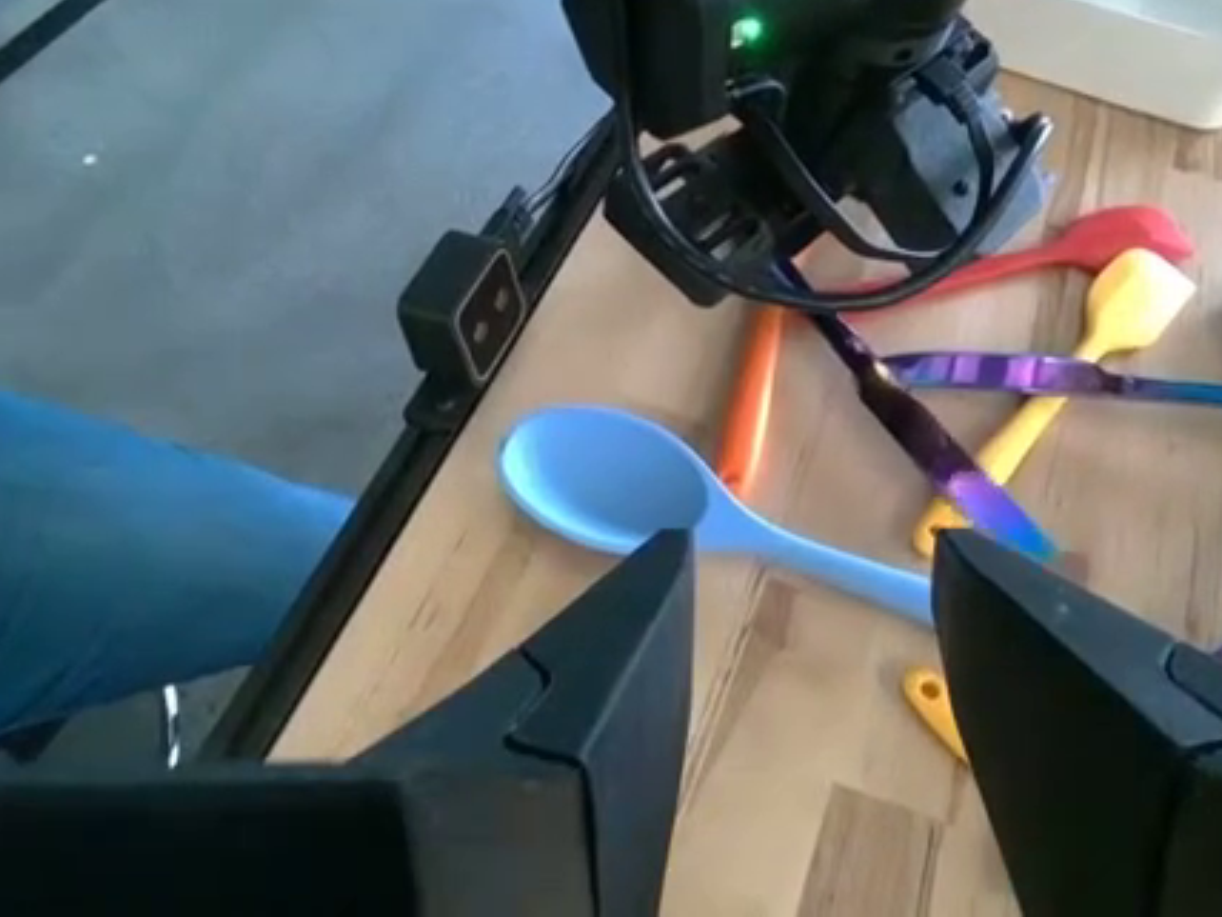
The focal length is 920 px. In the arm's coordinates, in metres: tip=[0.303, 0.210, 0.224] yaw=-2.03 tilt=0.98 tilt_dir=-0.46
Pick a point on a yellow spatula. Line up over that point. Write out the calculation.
Yellow spatula: at (1137, 298)
Spot straight below the gripper: (763, 873)
Gap right in the picture ~ 0.177 m
Gap up in the picture ~ 0.244 m
Picture right, in the arm's axes = (cos(yaw), sin(yaw)) = (cos(-2.03), sin(-2.03)) = (-0.443, -0.896)
Picture up, in the arm's axes = (-sin(yaw), cos(yaw)) = (0.896, -0.443)
Move = gap right * picture right + gap up * picture up = 0.177 * (-0.443, -0.896) + 0.244 * (0.896, -0.443) = (0.140, -0.267) m
Target = tip + move = (0.303, 0.210) + (0.140, -0.267) = (0.443, -0.057) m
Length of the move = sqrt(0.140**2 + (-0.267)**2) = 0.301 m
Lined up before moving (within 0.02 m)? 0.301 >= 0.02, so no
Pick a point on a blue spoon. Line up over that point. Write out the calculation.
Blue spoon: at (603, 478)
Spot straight below the gripper: (763, 873)
Gap right in the picture ~ -0.061 m
Gap up in the picture ~ 0.135 m
Picture right, in the arm's axes = (cos(yaw), sin(yaw)) = (cos(-2.03), sin(-2.03)) = (-0.443, -0.896)
Picture up, in the arm's axes = (-sin(yaw), cos(yaw)) = (0.896, -0.443)
Move = gap right * picture right + gap up * picture up = -0.061 * (-0.443, -0.896) + 0.135 * (0.896, -0.443) = (0.148, -0.005) m
Target = tip + move = (0.303, 0.210) + (0.148, -0.005) = (0.451, 0.205) m
Length of the move = sqrt(0.148**2 + (-0.005)**2) = 0.148 m
Lined up before moving (within 0.02 m)? 0.148 >= 0.02, so no
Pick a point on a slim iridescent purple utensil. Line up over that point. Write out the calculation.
Slim iridescent purple utensil: at (1043, 375)
Spot straight below the gripper: (763, 873)
Gap right in the picture ~ 0.123 m
Gap up in the picture ~ 0.195 m
Picture right, in the arm's axes = (cos(yaw), sin(yaw)) = (cos(-2.03), sin(-2.03)) = (-0.443, -0.896)
Picture up, in the arm's axes = (-sin(yaw), cos(yaw)) = (0.896, -0.443)
Move = gap right * picture right + gap up * picture up = 0.123 * (-0.443, -0.896) + 0.195 * (0.896, -0.443) = (0.120, -0.197) m
Target = tip + move = (0.303, 0.210) + (0.120, -0.197) = (0.423, 0.013) m
Length of the move = sqrt(0.120**2 + (-0.197)**2) = 0.231 m
Lined up before moving (within 0.02 m)? 0.231 >= 0.02, so no
